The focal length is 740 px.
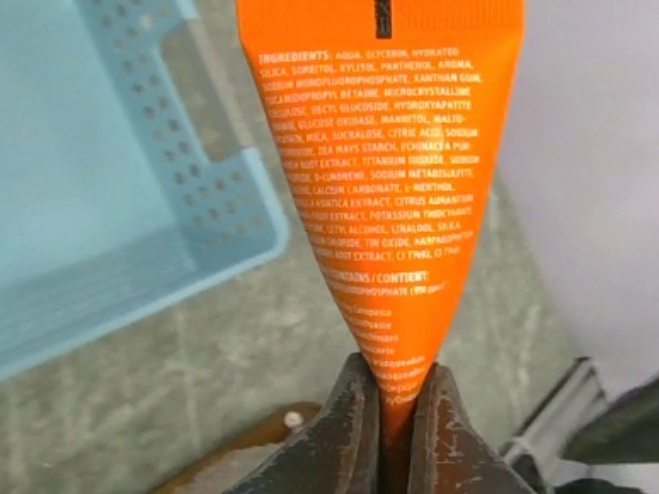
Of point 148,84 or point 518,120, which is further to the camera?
point 518,120

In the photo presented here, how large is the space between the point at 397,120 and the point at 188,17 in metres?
0.371

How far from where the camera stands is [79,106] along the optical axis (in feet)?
1.570

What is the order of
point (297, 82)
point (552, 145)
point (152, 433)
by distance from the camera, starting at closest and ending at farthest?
point (297, 82)
point (152, 433)
point (552, 145)

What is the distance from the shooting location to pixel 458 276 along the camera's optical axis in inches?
4.47

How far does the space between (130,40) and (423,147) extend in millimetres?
409

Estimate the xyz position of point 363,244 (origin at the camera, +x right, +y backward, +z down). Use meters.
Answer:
(0.005, -0.111, 0.000)

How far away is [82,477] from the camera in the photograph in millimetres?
417

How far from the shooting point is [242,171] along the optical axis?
1.488 feet

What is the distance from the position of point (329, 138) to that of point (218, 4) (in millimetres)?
510

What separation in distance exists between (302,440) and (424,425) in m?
0.017

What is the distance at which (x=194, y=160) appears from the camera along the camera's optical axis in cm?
47.5

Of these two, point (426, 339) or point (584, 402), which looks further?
point (584, 402)

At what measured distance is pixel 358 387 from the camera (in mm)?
117

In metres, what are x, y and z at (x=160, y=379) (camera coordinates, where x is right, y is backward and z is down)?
(-0.101, -0.465, 0.081)

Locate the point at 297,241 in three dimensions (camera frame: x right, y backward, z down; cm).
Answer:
(-2.2, -57.3, -0.4)

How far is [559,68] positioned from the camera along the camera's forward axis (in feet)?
2.431

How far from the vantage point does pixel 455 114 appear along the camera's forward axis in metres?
0.105

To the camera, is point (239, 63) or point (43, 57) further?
point (239, 63)

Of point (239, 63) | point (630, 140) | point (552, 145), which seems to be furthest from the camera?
point (552, 145)

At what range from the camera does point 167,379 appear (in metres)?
0.468

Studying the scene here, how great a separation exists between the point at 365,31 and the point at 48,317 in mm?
367
